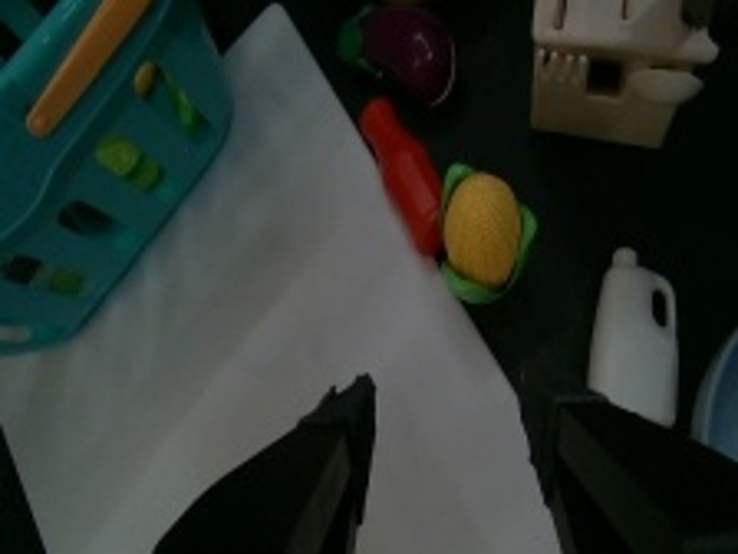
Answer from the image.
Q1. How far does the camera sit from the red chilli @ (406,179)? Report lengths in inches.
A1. Approx. 10.0 in

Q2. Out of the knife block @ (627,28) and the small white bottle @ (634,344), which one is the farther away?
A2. The small white bottle

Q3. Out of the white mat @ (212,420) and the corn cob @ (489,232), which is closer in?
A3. The corn cob

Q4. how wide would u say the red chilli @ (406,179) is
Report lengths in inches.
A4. Approx. 1.0 in

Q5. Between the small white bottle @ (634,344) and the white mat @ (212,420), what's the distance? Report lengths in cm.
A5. Approx. 21.5 cm

